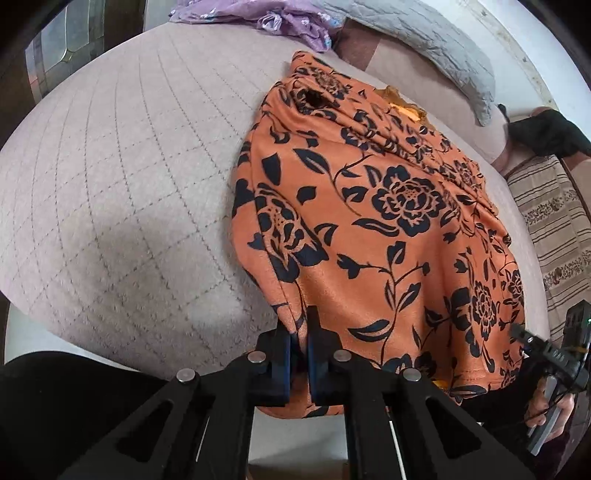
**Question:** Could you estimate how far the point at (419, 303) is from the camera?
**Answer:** 6.8 in

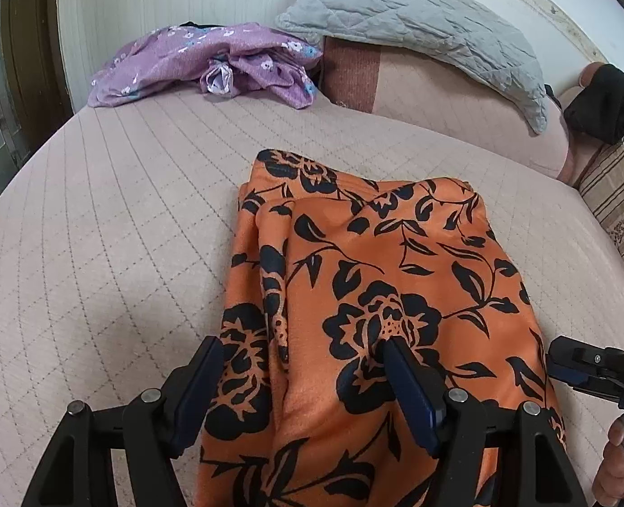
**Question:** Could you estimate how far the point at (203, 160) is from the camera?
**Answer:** 11.0 in

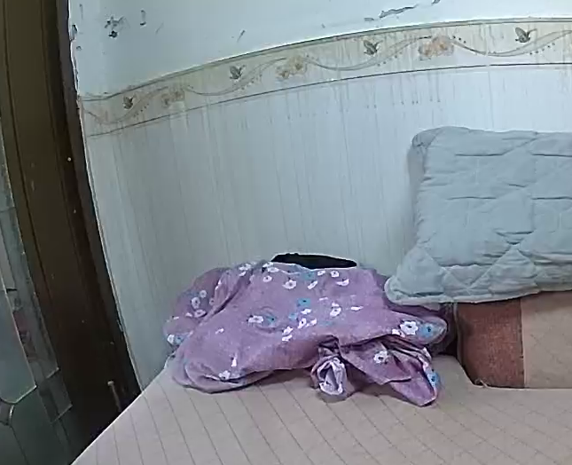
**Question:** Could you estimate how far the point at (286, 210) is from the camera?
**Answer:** 45.9 in

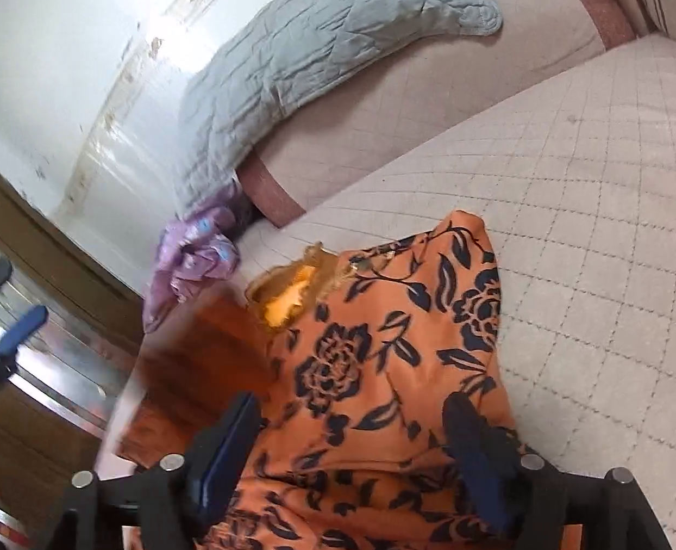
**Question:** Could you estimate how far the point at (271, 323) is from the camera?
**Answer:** 14.0 in

